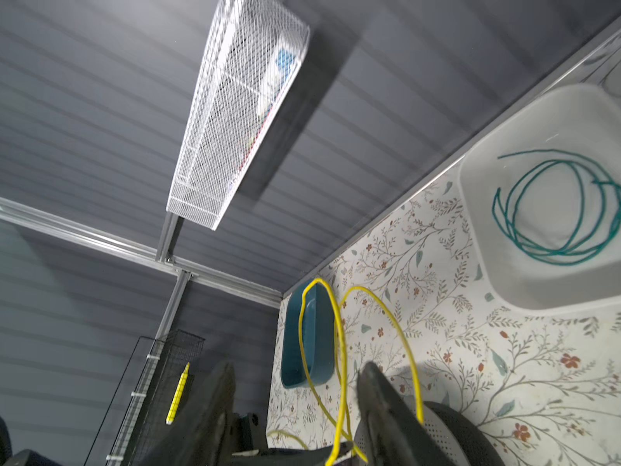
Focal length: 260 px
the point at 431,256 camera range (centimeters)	49
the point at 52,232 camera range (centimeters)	75
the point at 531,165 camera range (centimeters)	38
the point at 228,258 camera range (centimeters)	89
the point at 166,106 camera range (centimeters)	48
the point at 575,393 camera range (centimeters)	28
